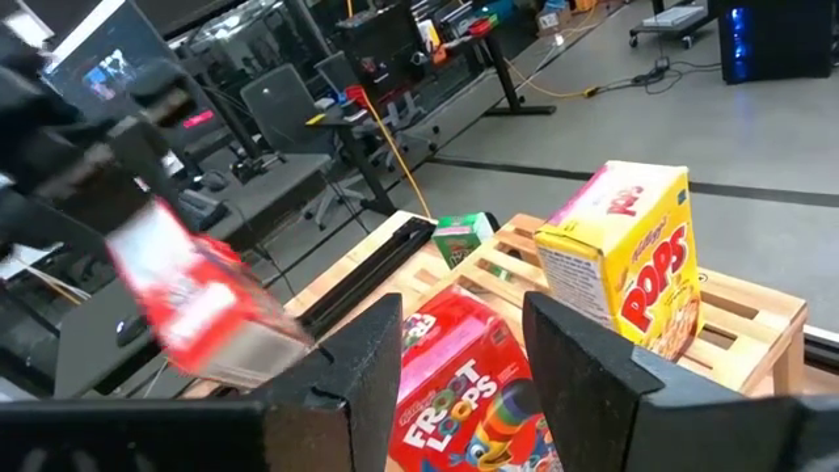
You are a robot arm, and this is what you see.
Is the end effector offset to the left relative to the yellow cereal box located at 616,244? -> Yep
is the yellow cereal box located at 616,244 left or right of the red box located at 469,426 in this picture? -> Right
If the goal is to close the gap to the red box located at 469,426, should the gripper travel up or down in the image? -> Down
With the red box located at 469,426 as the fixed target, is the yellow cereal box located at 616,244 moved down or up in the image? -> Down
